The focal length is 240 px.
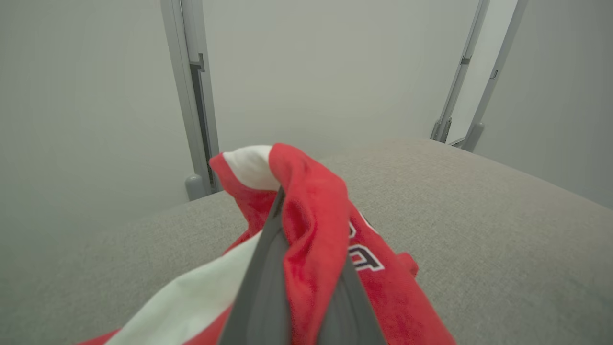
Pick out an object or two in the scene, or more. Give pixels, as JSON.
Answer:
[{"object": "garment", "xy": [316, 211]}]

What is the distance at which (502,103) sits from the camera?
97.9 centimetres

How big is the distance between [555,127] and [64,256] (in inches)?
52.62

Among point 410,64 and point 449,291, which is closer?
point 449,291

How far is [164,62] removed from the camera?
1.356 feet

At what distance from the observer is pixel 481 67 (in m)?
0.99

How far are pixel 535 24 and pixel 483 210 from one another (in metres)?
1.01

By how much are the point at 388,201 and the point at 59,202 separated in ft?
1.85

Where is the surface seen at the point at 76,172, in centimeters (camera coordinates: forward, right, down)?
(40.5, -41.3, 0.9)

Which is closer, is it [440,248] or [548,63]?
[440,248]

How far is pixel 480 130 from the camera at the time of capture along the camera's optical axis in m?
1.07

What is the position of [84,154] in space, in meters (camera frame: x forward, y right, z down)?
(0.400, -0.394, -0.023)

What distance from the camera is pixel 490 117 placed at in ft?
3.37

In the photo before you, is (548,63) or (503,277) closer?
(503,277)

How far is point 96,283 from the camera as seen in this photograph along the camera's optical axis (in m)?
0.18

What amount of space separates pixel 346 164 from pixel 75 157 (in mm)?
471

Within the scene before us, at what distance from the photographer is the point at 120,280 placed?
18.7 cm

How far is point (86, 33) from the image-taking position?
13.25 inches
